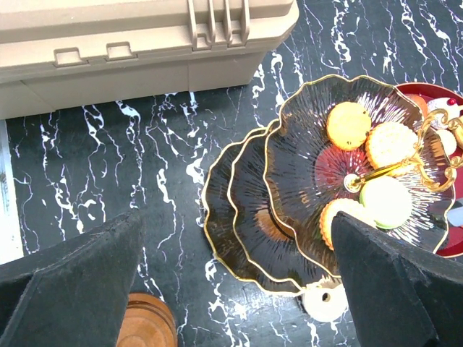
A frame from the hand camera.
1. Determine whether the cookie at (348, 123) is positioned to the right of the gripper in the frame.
yep
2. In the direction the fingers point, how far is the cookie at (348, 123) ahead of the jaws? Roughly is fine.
I'd say 12 centimeters.
